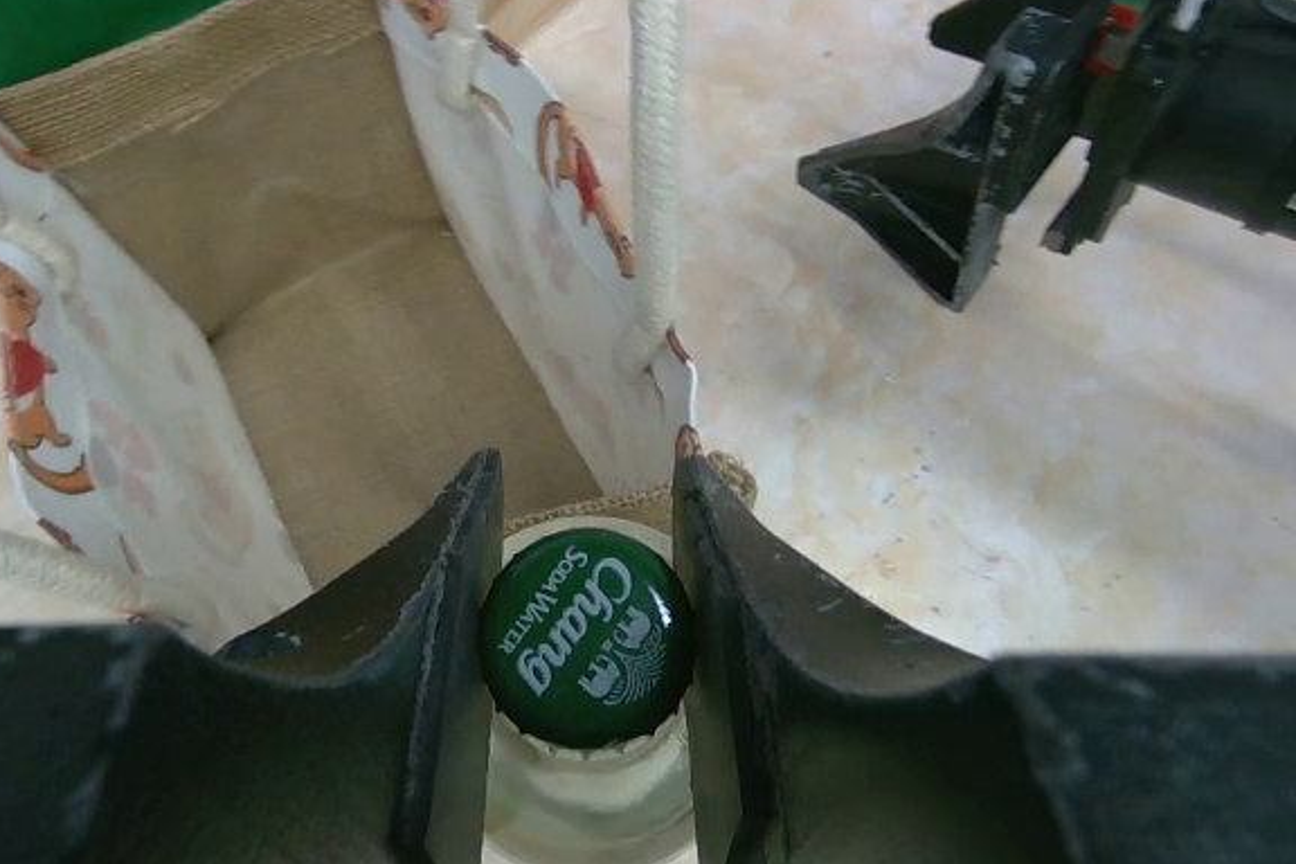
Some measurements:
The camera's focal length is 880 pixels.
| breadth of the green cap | 0.027 m |
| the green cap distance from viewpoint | 0.107 m |
